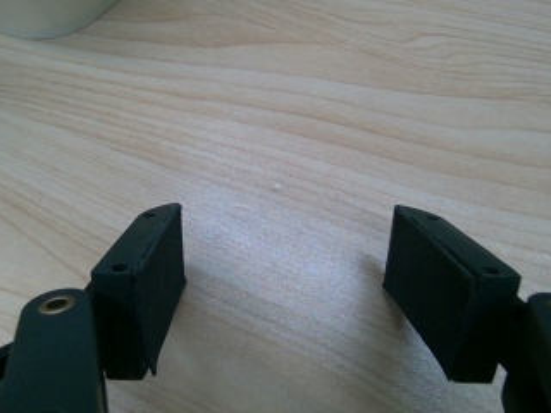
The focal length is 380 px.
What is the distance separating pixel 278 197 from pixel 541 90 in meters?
0.119

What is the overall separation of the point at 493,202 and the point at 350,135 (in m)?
0.052

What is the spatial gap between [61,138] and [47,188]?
22 millimetres

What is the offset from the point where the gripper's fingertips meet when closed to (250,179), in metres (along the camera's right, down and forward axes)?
(-0.011, -0.015, 0.013)

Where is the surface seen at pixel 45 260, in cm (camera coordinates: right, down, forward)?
(-6.9, 1.6, 10.8)

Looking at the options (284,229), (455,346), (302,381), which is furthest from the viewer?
(284,229)

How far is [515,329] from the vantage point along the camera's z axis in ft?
0.206

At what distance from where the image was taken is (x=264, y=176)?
12.7cm

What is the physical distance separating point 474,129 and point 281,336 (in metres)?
0.105

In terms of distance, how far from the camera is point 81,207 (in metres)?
0.117

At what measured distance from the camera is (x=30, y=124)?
133 millimetres

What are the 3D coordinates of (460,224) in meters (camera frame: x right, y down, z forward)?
(0.059, 0.006, 0.122)

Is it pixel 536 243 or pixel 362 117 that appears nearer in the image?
pixel 536 243

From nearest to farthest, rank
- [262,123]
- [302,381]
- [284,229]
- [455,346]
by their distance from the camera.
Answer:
[455,346]
[302,381]
[284,229]
[262,123]

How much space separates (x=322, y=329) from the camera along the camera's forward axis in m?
0.103

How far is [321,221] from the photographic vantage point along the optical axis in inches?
4.71

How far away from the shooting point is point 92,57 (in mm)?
153

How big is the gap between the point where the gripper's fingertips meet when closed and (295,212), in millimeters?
10

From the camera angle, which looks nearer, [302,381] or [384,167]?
[302,381]

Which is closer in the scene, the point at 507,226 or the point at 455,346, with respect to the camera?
the point at 455,346

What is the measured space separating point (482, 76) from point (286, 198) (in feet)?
0.336

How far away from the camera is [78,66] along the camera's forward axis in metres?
0.150

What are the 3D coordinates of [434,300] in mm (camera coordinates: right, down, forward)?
(30, 18, 74)

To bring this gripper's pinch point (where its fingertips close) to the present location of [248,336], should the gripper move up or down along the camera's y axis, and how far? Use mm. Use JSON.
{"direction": "down", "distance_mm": 29}

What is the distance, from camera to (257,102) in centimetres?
14.4

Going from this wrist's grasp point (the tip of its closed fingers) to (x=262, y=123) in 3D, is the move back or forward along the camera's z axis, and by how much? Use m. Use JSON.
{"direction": "forward", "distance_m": 0.027}

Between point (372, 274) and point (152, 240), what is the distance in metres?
0.067
